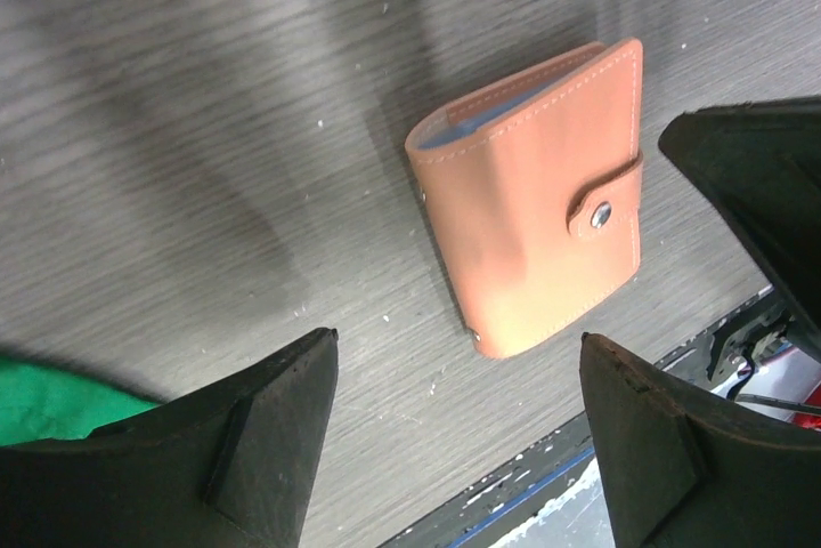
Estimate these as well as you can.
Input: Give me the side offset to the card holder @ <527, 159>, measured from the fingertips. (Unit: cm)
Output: Right 2.0 cm
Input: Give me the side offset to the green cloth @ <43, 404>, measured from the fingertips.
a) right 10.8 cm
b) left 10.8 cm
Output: b) left 10.8 cm
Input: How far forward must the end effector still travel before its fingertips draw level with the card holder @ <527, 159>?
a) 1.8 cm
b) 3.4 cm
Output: b) 3.4 cm
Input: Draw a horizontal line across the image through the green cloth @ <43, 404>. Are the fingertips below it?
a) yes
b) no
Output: b) no
